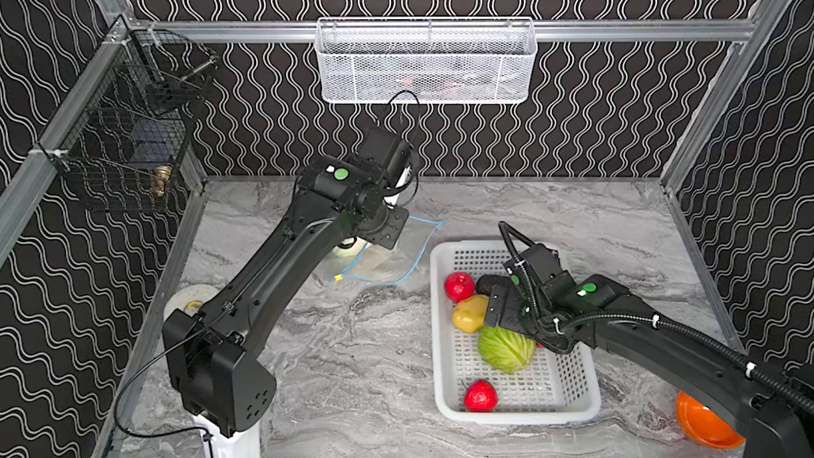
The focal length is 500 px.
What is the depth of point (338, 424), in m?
0.86
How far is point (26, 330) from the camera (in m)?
0.70
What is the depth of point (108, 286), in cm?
91.0
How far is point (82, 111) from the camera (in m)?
0.78
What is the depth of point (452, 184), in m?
1.23
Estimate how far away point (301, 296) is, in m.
1.03
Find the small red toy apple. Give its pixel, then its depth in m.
(460, 286), 0.971 m
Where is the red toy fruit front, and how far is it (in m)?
(480, 396), 0.831 m
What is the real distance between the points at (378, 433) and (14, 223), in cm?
62.1
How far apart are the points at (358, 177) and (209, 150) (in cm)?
79.2
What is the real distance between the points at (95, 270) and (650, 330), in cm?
87.3
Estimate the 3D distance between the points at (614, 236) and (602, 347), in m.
0.60
